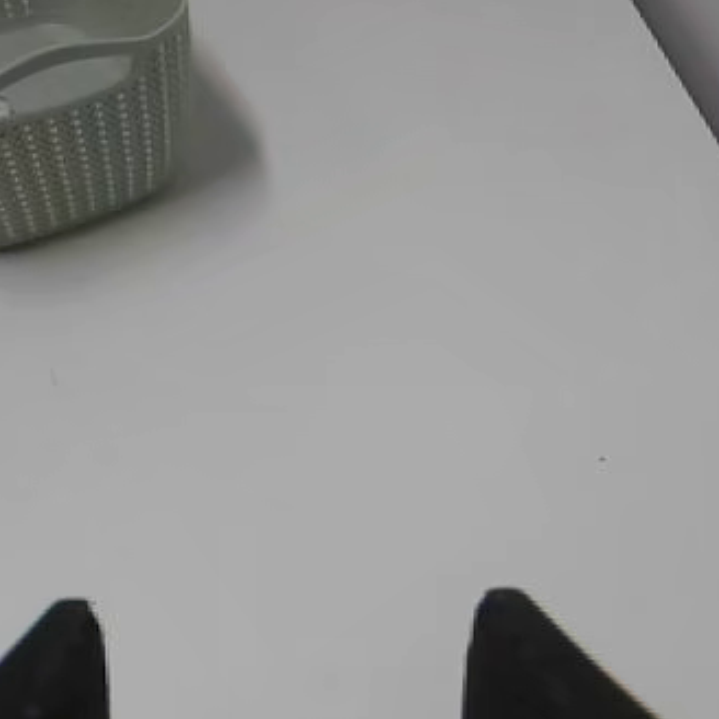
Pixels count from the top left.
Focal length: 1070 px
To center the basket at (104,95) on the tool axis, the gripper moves 70 millimetres to the left and 22 millimetres up.
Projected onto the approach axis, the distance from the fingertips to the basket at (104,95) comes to 372 millimetres.
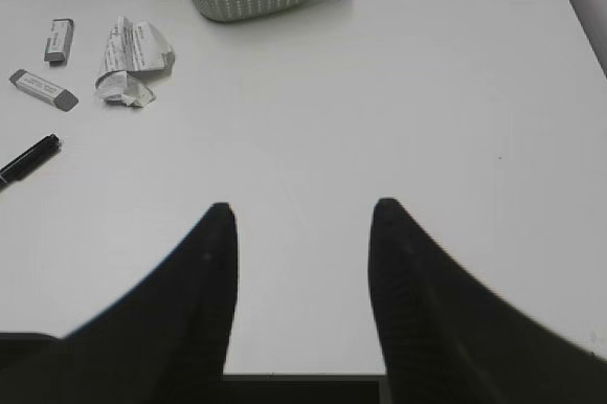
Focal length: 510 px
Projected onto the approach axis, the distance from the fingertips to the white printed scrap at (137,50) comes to 342 millimetres.
